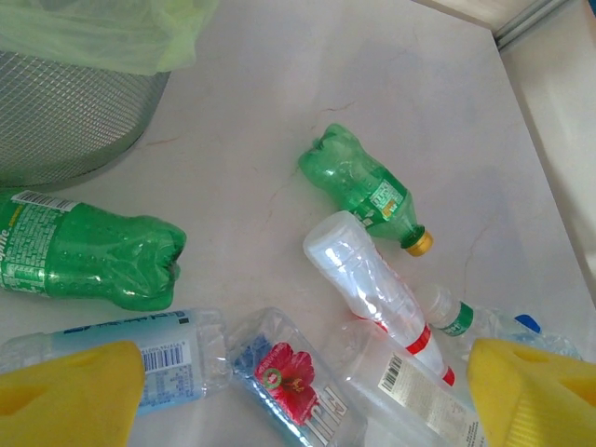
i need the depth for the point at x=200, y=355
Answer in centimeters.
Somewhere near 22.6cm.
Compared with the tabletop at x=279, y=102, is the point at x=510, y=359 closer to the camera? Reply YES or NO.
YES.
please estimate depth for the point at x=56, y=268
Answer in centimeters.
Looks like 20.3cm.
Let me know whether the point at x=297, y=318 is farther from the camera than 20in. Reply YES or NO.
NO.
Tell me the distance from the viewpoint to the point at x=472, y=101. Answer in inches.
Roughly 23.4in.
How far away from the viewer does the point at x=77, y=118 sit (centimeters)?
Estimated at 19.3cm.
